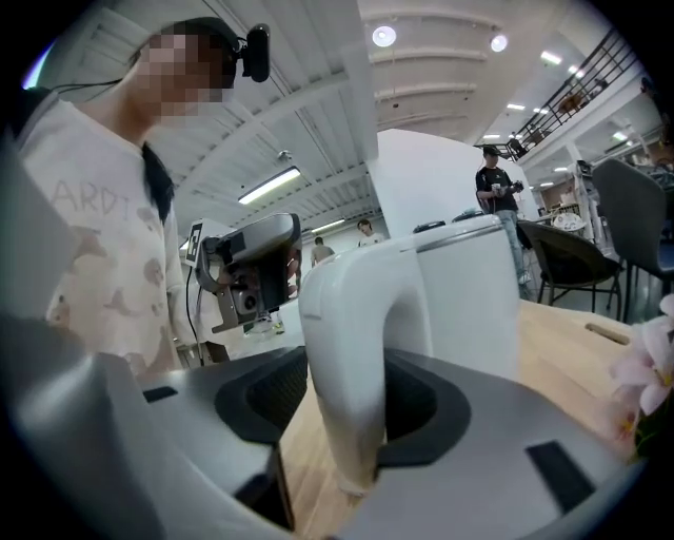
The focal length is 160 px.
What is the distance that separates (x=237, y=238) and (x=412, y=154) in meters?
3.455

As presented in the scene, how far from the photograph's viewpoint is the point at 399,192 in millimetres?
2438

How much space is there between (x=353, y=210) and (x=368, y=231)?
2.327 m

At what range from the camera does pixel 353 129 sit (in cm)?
179.7

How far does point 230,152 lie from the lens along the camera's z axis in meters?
1.407

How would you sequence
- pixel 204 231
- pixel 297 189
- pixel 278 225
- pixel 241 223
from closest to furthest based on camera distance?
pixel 278 225, pixel 204 231, pixel 297 189, pixel 241 223

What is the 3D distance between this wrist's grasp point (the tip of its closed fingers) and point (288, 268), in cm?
9.7

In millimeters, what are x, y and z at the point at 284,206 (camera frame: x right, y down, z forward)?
(-1207, -1400, 3284)

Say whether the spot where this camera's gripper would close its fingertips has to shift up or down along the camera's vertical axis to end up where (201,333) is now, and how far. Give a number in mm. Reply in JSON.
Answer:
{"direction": "down", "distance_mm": 44}

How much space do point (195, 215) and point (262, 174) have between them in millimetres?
1676

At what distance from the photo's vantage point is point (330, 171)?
269.4 cm

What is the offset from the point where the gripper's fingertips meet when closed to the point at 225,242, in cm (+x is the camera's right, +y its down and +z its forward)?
(-11.1, -8.2, 3.8)

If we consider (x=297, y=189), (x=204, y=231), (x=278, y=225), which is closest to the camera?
(x=278, y=225)

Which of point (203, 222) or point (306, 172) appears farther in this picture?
point (306, 172)

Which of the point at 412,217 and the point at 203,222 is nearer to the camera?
the point at 203,222

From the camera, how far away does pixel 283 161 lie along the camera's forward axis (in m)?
2.100

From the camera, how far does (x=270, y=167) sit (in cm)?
211.1

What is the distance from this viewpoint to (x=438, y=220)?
240.1 centimetres

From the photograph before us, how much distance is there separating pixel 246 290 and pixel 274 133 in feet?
7.500

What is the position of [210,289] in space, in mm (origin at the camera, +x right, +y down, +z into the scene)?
(-145, 22, 149)

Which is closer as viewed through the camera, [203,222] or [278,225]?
[278,225]

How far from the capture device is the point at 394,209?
2442 mm

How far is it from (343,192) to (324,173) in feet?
3.349

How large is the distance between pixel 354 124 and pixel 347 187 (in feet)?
5.769

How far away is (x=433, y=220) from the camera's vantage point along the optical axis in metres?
2.439

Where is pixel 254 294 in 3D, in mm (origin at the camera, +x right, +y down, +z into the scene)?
(-101, 30, 175)

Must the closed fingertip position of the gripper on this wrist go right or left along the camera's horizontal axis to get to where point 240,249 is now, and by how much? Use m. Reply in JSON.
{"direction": "left", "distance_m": 0.086}
